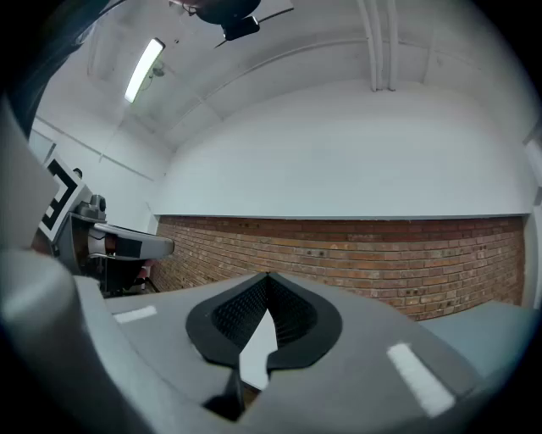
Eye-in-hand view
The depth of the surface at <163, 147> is 93 in.
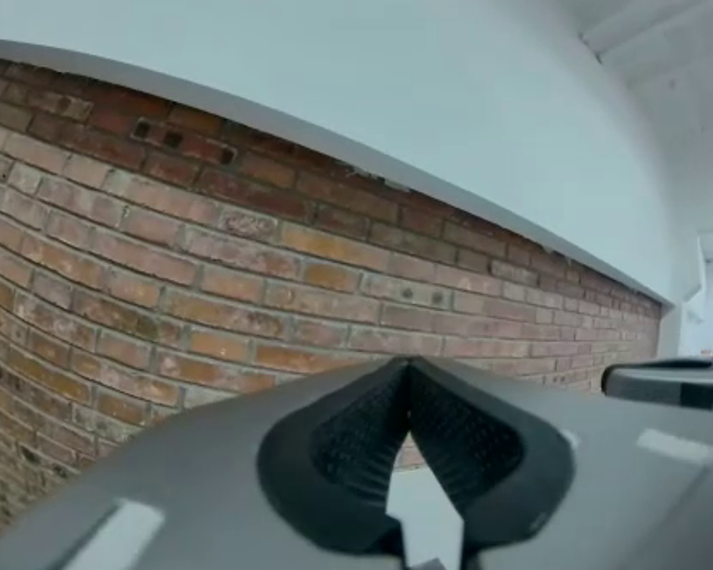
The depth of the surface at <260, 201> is 19 in.
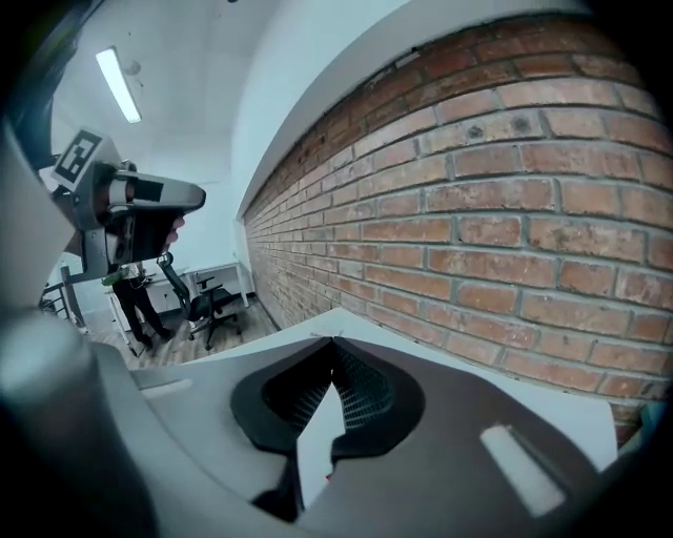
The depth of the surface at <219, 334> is 61 in.
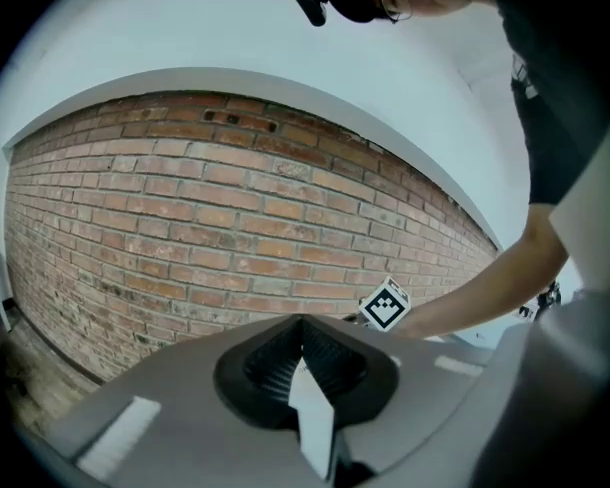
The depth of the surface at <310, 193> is 17 in.
